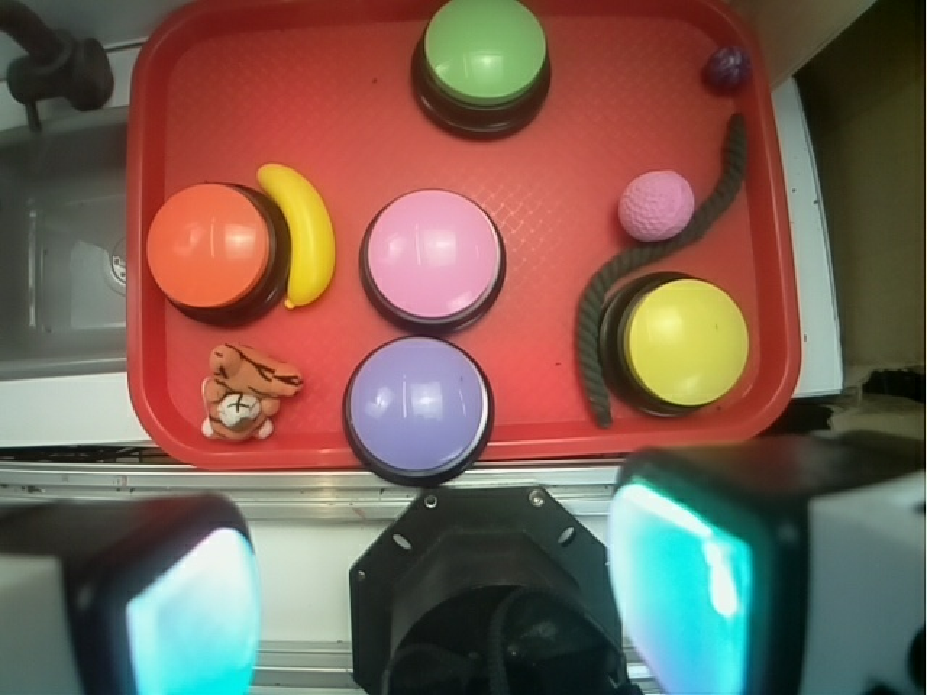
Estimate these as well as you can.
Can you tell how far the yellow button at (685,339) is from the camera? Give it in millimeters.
257 millimeters

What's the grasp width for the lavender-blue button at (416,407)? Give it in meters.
0.078 meters

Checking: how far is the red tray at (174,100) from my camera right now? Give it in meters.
0.299 meters

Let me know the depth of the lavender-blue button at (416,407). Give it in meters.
0.254 meters

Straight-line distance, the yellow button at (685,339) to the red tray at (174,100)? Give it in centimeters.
34.9 centimeters

